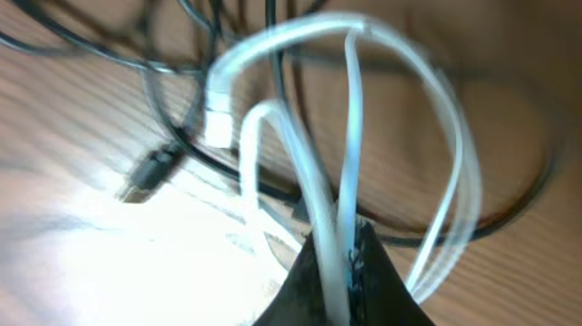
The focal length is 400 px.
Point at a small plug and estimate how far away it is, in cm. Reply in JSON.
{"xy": [157, 167], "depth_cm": 19.1}
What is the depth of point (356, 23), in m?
0.190
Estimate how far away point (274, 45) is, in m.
0.189
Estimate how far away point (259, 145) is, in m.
0.192
